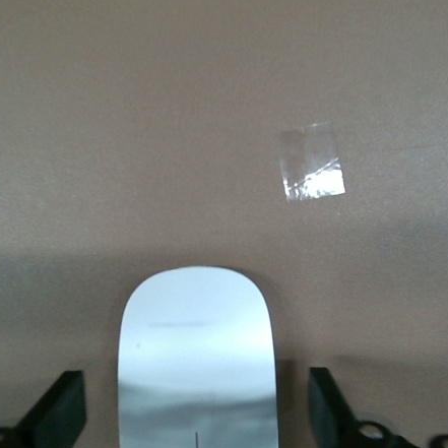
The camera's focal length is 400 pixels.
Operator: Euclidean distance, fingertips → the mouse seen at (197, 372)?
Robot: 2.0 centimeters
